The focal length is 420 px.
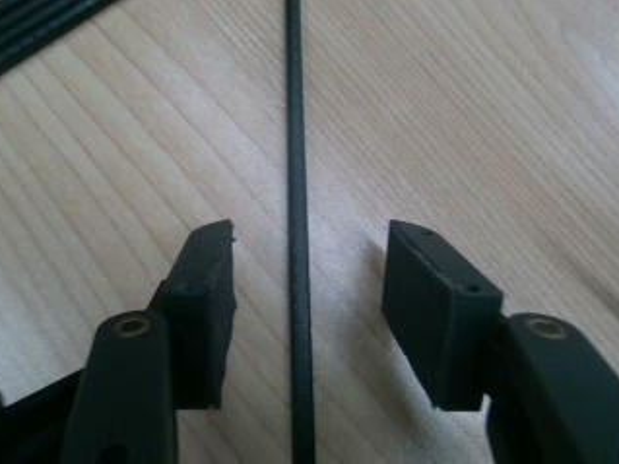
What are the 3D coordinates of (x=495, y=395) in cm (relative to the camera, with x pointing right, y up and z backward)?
(3.0, -2.7, -7.2)

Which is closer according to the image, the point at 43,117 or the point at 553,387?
the point at 553,387

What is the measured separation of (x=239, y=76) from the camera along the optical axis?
0.415ft

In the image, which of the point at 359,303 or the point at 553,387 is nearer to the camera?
the point at 553,387

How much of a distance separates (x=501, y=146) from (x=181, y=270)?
0.329ft

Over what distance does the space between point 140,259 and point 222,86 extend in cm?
5.7

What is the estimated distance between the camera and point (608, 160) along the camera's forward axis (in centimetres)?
12.8

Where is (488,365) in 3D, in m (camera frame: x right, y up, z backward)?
(0.030, -0.023, -0.074)

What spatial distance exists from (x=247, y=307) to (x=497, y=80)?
0.101 meters

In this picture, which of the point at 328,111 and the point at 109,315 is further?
the point at 328,111

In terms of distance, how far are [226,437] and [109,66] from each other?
0.111 metres

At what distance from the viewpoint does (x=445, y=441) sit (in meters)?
0.104

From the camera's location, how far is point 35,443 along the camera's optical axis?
2.24 inches

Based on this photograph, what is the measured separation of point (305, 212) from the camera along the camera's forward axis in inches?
4.59

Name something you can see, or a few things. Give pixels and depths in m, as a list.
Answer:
- thin black rod (295, 193): 0.118 m
- pale wooden table (491, 115): 0.130 m

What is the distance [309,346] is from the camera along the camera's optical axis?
0.352 feet

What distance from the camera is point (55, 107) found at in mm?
119

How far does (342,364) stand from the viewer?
0.350 ft
